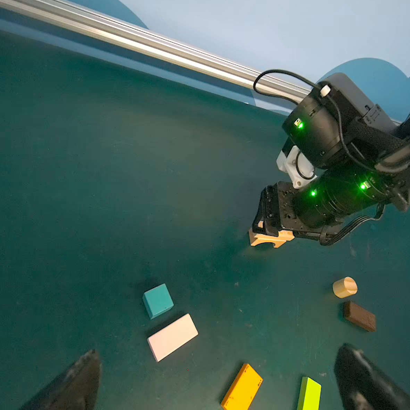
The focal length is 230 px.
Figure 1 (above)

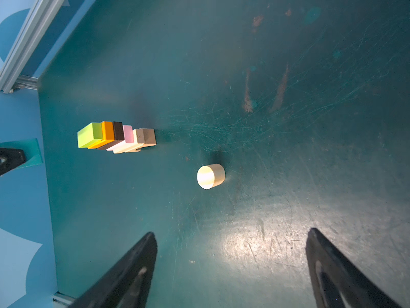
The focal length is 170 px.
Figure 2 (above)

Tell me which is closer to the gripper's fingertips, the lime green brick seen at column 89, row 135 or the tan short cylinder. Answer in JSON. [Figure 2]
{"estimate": "tan short cylinder"}
